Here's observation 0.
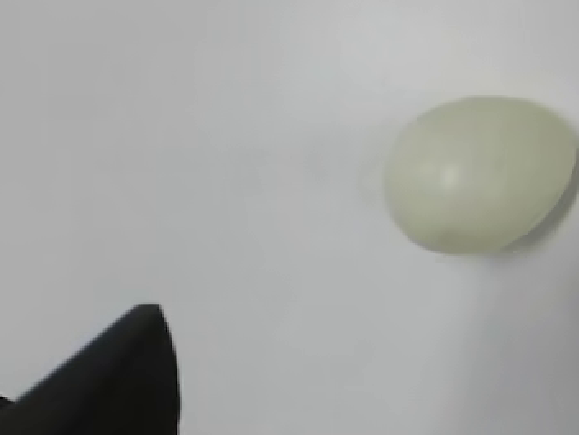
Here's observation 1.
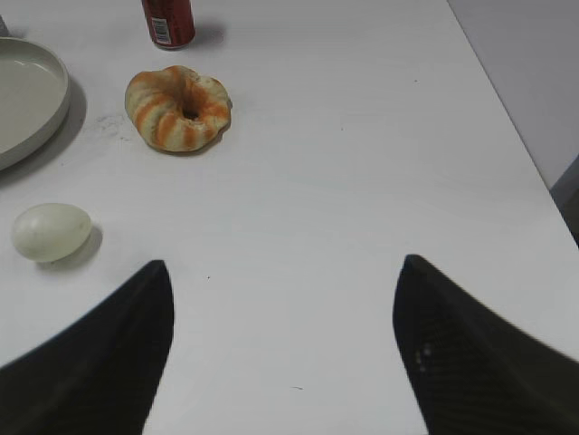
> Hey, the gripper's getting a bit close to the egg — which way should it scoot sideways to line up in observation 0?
Right
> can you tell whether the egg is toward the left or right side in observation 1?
Left
